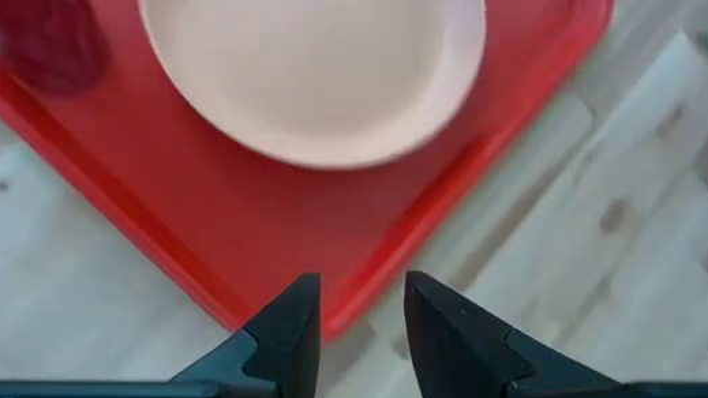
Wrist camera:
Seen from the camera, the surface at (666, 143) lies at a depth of 44.0 cm.
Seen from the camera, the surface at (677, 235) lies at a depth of 43.1 cm.
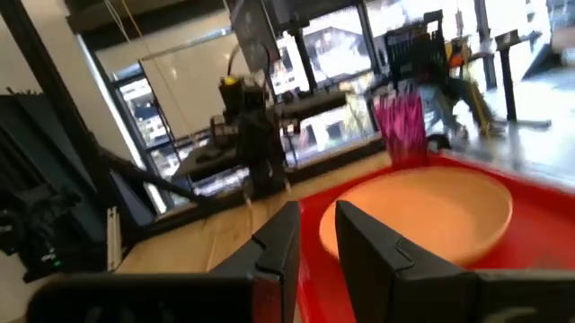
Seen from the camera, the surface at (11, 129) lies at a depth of 228.2 cm.
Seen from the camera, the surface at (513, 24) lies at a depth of 384.0 cm.
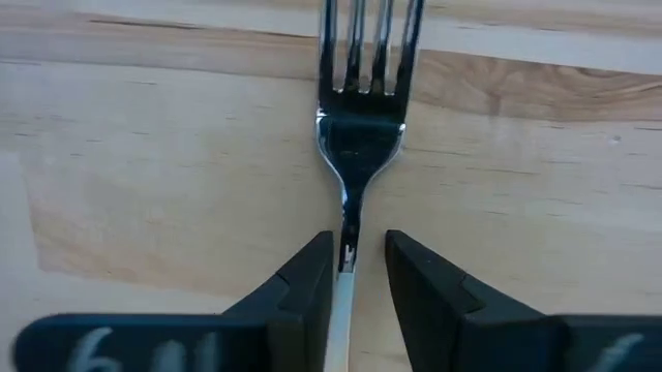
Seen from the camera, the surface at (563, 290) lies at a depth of 11.1 cm.
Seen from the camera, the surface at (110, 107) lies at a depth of 10.4 cm.
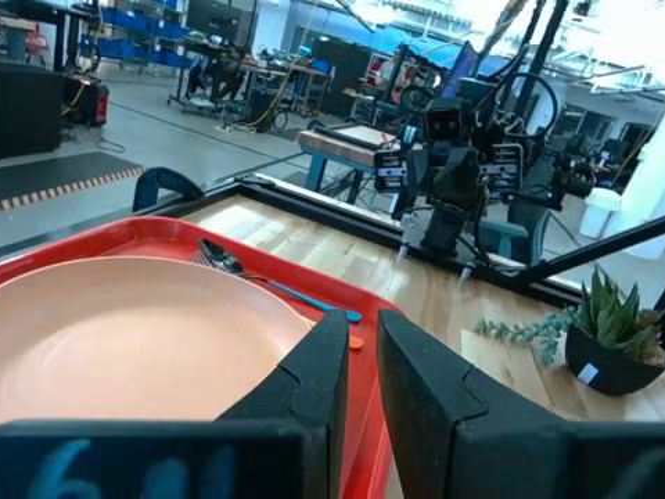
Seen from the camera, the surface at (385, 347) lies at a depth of 9.2 cm.
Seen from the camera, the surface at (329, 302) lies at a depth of 52.1 cm.
